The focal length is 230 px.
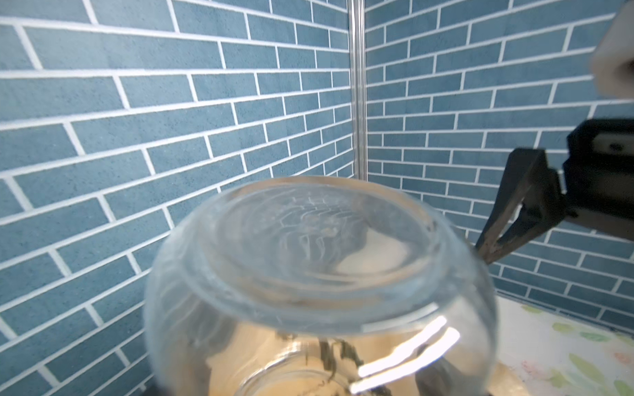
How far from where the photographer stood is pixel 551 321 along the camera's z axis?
0.53m

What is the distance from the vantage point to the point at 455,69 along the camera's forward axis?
0.57 m

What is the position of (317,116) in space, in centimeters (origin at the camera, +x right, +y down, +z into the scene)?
(0.0, -19.4, 60.5)

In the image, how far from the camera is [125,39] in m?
0.30

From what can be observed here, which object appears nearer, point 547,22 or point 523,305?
point 547,22

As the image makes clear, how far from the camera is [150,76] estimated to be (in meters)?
0.32

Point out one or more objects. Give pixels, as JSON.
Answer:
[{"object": "jar", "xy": [311, 275]}]

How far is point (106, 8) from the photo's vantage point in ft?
0.93

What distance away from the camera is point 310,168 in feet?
2.00

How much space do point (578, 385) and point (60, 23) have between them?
0.91 metres

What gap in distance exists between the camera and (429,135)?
64.7cm

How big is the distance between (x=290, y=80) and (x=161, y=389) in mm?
540

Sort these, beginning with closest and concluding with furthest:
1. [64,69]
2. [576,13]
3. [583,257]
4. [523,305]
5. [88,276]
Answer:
[64,69] < [88,276] < [576,13] < [583,257] < [523,305]

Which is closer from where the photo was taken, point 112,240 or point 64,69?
point 64,69

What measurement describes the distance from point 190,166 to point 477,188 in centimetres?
66.9

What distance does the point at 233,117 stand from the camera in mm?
424

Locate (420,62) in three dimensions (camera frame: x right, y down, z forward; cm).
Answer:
(26.2, -31.9, 61.1)

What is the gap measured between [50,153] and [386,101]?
698 millimetres
